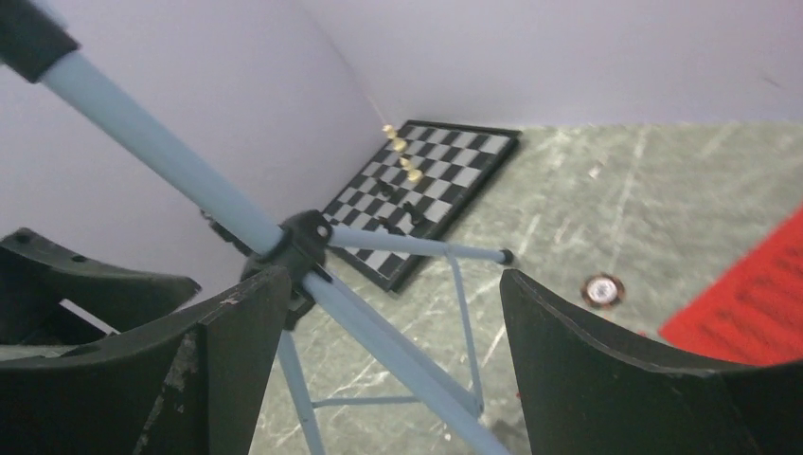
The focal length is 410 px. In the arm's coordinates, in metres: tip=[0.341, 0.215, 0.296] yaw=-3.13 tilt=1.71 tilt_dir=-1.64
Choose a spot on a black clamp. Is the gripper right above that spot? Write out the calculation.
Black clamp: at (296, 255)
Where the gripper would land: below the image
Offset right in the image ≈ -0.070 m
Offset up in the image ≈ 0.056 m
Image right, in the arm's axes = (cos(yaw), sin(yaw)) = (cos(-3.13), sin(-3.13)) = (-1.000, -0.012)
Image up, in the arm's axes = (-sin(yaw), cos(yaw)) = (0.012, -1.000)
Move = offset right × image right + offset up × image up = -0.070 × (-1.000, -0.012) + 0.056 × (0.012, -1.000) = (0.071, -0.055) m
Goal = tip + move = (0.341, 0.215) + (0.071, -0.055) = (0.412, 0.160) m
Distance to move = √(0.071² + (-0.055)²) = 0.090 m
Lined up (within 0.02 m)? 0.090 ≥ 0.02, so no
